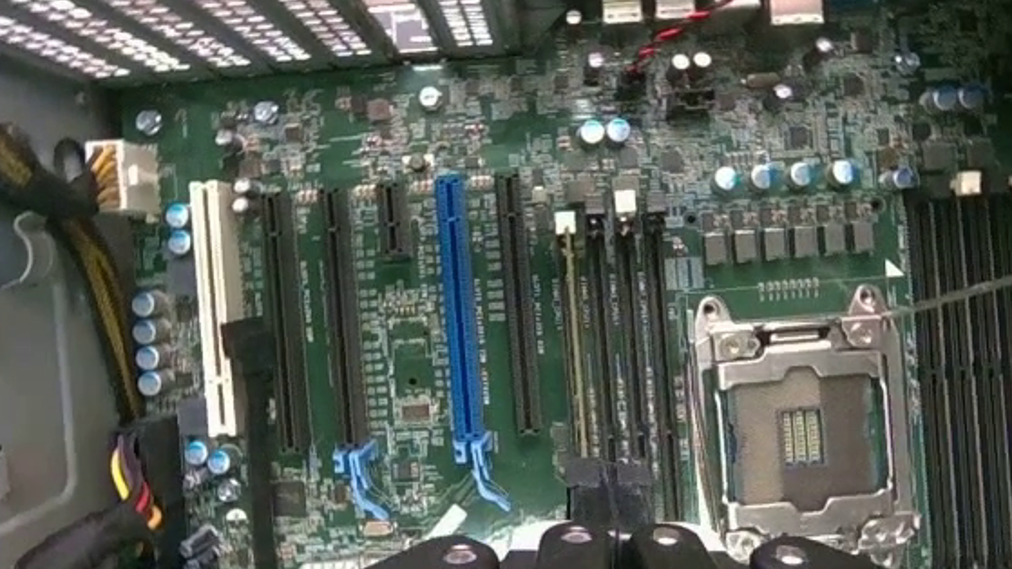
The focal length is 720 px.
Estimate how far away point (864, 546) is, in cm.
24.9
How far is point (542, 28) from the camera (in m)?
0.255
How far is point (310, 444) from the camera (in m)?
0.252
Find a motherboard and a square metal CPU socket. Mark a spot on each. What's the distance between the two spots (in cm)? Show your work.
Motherboard: pixel (507, 269), depth ≈ 24.4 cm
Square metal CPU socket: pixel (802, 412), depth ≈ 25.2 cm
Difference across the image ≈ 11.5 cm
Depth difference = 25.2 − 24.4 = 0.8 cm
Total distance = √(difference across the image² + depth difference²) = √(11.5² + 0.8²) = 11.5 cm
